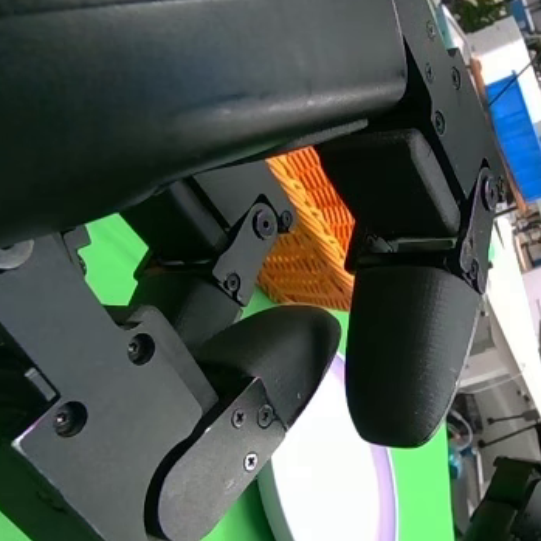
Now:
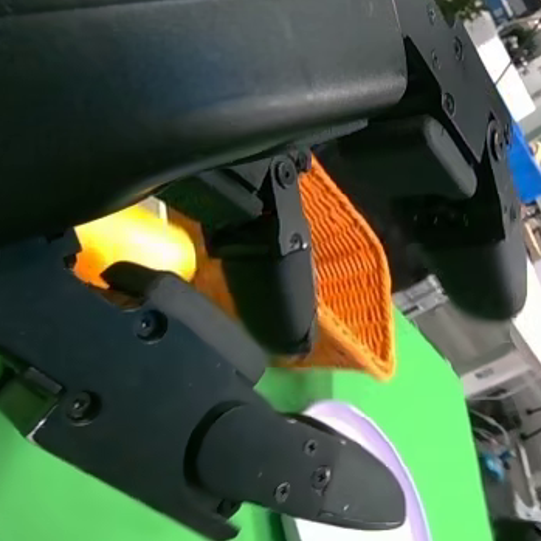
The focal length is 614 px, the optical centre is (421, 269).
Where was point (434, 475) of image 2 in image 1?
hidden
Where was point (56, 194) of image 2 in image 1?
on the gripper
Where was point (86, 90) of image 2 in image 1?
on the gripper
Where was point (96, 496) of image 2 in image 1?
hidden
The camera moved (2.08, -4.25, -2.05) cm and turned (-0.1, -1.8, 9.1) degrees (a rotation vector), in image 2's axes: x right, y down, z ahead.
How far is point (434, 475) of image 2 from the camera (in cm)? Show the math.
Match in image 1: hidden, so can't triangulate
Depth ≈ 69.1 cm
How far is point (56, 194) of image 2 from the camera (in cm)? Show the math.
Match in image 1: it moves with the camera, so can't triangulate
Depth ≈ 6.6 cm
